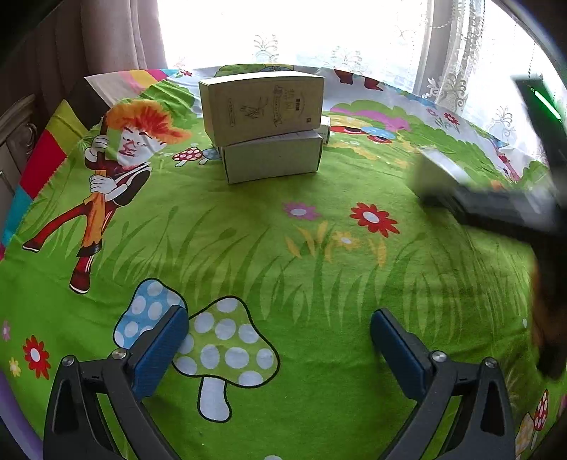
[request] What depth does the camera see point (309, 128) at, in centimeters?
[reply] 17.1
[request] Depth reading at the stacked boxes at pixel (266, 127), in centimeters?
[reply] 15.5
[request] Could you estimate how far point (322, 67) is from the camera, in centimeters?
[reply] 33.5
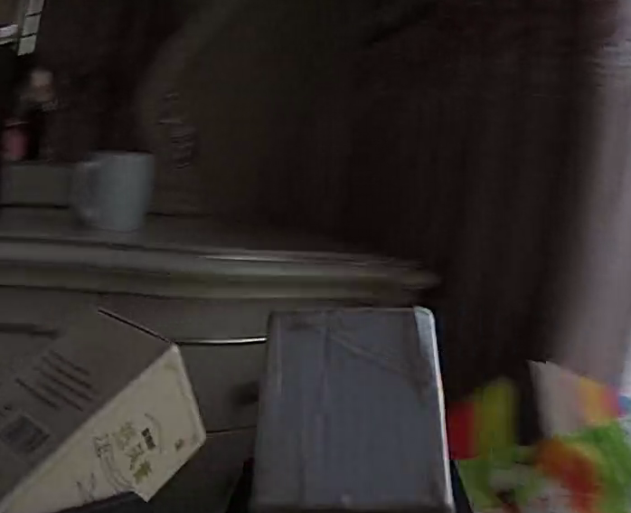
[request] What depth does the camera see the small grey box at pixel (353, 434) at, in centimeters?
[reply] 8.8
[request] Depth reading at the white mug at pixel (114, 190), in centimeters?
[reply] 58.2
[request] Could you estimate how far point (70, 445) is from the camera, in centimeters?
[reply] 15.7
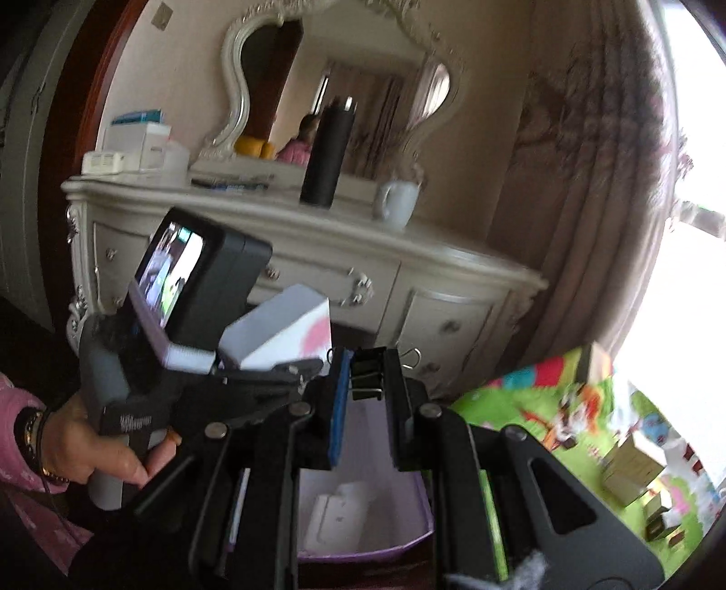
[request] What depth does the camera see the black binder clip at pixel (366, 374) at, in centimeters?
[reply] 12.1
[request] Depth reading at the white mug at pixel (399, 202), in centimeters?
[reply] 52.4
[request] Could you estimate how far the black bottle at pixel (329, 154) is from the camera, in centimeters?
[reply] 46.9
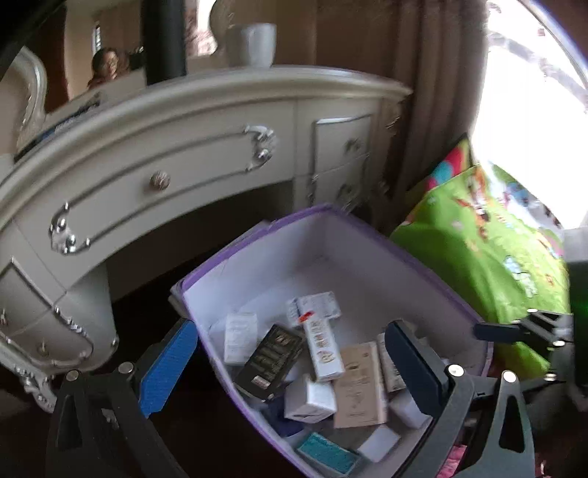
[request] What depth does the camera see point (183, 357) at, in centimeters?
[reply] 8.7
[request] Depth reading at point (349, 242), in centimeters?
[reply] 33.2
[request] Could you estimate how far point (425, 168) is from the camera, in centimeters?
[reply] 51.7
